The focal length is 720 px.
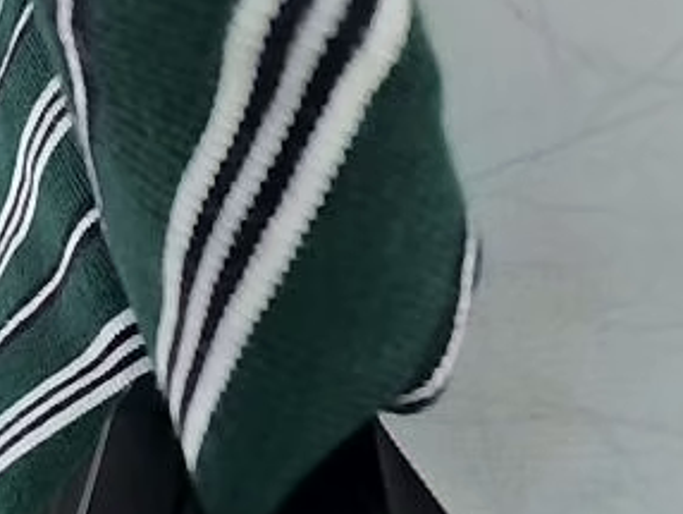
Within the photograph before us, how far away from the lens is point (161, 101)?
0.205 feet

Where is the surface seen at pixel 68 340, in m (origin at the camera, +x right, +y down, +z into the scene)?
(-0.040, 0.012, 0.102)

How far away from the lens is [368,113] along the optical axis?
0.202ft

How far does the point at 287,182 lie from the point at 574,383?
0.057 m

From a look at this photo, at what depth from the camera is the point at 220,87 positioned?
61 mm

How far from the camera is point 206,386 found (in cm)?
6.1

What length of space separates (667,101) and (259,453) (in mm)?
76

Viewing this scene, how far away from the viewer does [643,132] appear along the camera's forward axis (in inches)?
4.09

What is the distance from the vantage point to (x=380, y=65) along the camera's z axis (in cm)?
6.2

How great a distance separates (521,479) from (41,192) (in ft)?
0.289

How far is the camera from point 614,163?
104 millimetres

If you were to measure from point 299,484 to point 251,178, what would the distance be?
0.087 ft

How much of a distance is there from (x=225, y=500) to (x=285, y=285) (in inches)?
0.77

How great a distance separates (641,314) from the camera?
97 mm

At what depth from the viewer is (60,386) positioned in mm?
97

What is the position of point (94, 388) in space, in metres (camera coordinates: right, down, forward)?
(-0.033, 0.017, 0.092)

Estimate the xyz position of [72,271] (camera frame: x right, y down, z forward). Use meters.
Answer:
(-0.041, 0.002, 0.107)
